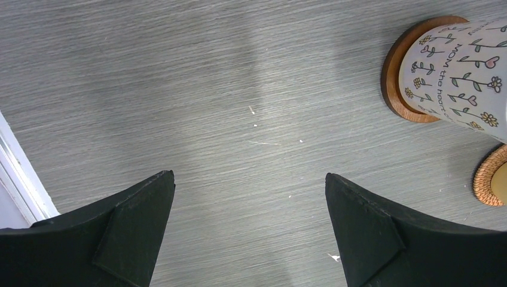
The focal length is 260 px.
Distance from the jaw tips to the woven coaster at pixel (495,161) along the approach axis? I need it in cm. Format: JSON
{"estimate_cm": 11.0}
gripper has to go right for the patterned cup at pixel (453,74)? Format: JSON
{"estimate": true}
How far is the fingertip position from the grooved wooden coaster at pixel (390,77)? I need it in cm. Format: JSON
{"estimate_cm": 20.8}
